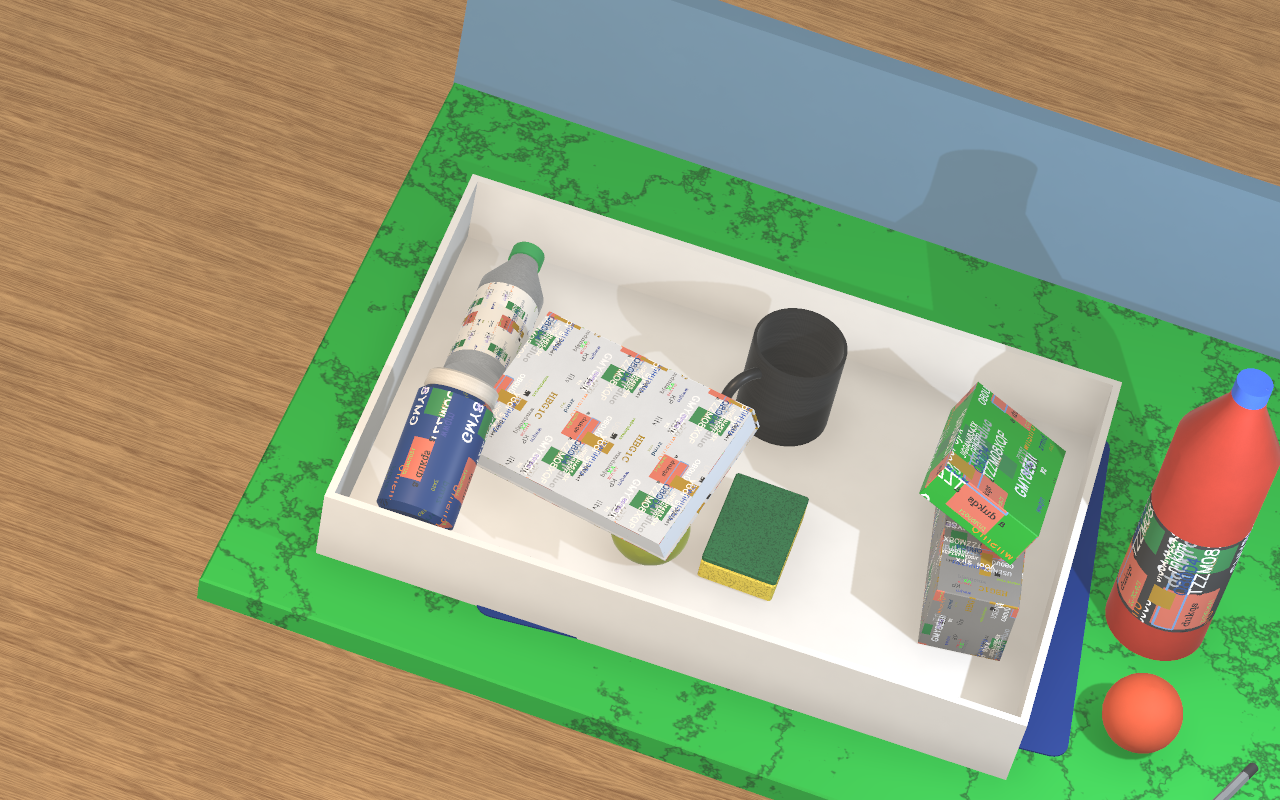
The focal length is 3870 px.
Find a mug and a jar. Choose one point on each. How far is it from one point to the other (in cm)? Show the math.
Mug: pixel (791, 375), depth ≈ 330.0 cm
Jar: pixel (439, 448), depth ≈ 317.3 cm
Gap in the image plane ≈ 30.0 cm
Depth gap = 330.0 − 317.3 = 12.7 cm
Total distance = √(gap in the image plane² + depth gap²) = √(30.0² + 12.7²) = 32.6 cm
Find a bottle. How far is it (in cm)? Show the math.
Pixel: (1196, 522)
Edges: (1151, 493), (1249, 533)
Span in pixels = √((1249 − 1151)² + (533 − 493)²) = 106 px
Real span ≈ 8.6 cm
Distance = focal length × real span ÷ span in pixels = 3870 × 8.6 ÷ 106 = 314.0 cm
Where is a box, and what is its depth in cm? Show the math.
Pixel: (993, 473)
Edges: (942, 432), (1045, 513)
Span in pixels = √((1045 − 942)² + (513 − 432)²) = 131 px
Real span ≈ 11.1 cm
Distance = focal length × real span ÷ span in pixels = 3870 × 11.1 ÷ 131 = 327.9 cm
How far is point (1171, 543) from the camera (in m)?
3.173
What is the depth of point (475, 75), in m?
3.647
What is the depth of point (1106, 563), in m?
3.339
